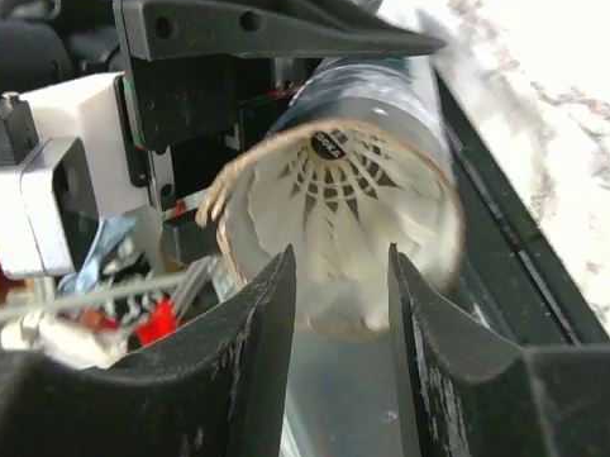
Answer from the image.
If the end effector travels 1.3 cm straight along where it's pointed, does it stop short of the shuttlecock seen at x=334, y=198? Yes
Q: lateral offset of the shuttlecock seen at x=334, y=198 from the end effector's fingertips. 0.3 cm left to line up with the shuttlecock seen at x=334, y=198.
